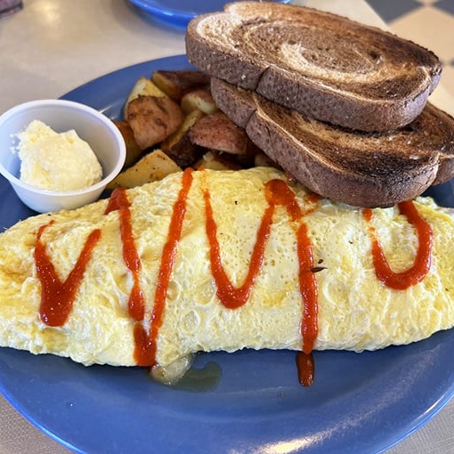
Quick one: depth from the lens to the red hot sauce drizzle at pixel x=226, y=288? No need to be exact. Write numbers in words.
Thirty-three centimetres.
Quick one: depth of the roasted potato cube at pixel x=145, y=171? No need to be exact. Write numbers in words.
Thirty-eight centimetres.
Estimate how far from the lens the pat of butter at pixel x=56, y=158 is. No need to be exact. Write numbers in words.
Thirty-seven centimetres.
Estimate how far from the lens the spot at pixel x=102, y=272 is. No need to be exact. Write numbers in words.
Thirty-three centimetres.
